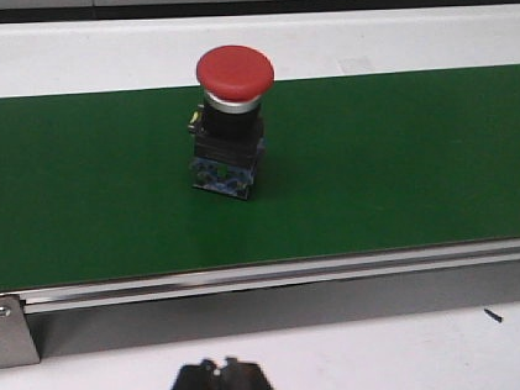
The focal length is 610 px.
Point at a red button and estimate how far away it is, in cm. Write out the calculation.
Pixel: (235, 73)
Opposite edges: (197, 73), (273, 73)
Size in pixels = 273 − 197 = 76 px
Actual size ≈ 3.7 cm
Depth = focal length × actual size ÷ size in pixels = 610 × 3.7 ÷ 76 = 29.7 cm
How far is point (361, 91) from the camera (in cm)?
41.3
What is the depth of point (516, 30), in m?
0.602
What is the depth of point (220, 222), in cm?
33.5
